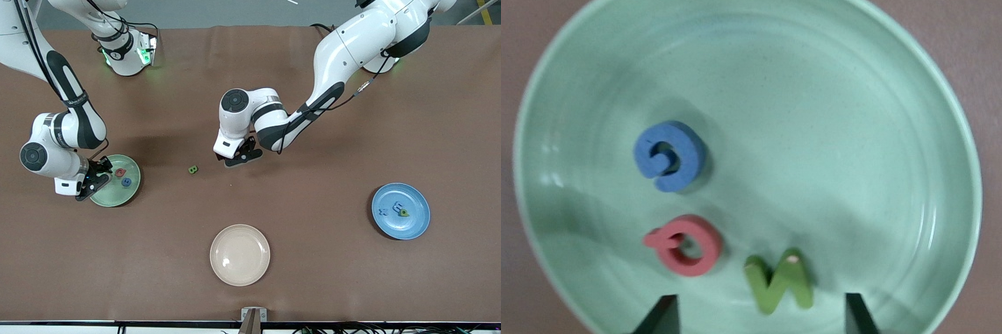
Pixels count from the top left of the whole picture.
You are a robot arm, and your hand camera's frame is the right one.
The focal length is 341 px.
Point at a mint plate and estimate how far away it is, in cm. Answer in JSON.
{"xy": [922, 144], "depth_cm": 14.0}
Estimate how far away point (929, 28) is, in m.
0.135
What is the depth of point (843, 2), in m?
0.114
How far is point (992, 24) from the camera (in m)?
0.131
